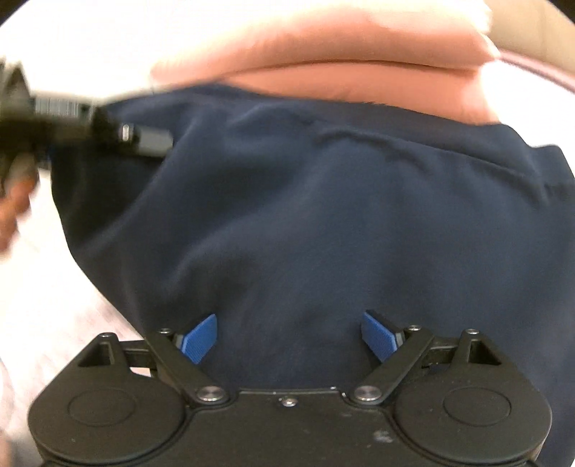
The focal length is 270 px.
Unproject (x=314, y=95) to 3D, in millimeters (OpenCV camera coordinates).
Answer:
(27, -177, 267)

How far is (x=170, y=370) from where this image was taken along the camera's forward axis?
0.062m

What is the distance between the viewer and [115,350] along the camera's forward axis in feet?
0.224

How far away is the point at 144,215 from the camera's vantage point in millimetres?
153

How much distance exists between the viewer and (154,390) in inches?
2.01

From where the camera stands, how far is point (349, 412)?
49mm

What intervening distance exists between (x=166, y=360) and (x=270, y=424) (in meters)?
0.038

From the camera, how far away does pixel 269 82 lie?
28.4 centimetres

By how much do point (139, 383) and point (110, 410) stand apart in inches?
0.44

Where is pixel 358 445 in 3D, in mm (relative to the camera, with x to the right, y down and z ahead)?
(13, 38, 41)

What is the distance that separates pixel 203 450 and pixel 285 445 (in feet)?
0.052

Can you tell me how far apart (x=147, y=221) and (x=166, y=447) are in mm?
144

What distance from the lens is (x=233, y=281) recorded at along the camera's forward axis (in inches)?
5.60

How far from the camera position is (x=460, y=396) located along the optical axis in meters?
0.047

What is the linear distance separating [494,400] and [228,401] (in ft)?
0.207

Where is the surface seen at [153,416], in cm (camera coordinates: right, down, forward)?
(-2.9, 3.5, 4.4)

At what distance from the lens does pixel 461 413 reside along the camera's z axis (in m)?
0.042
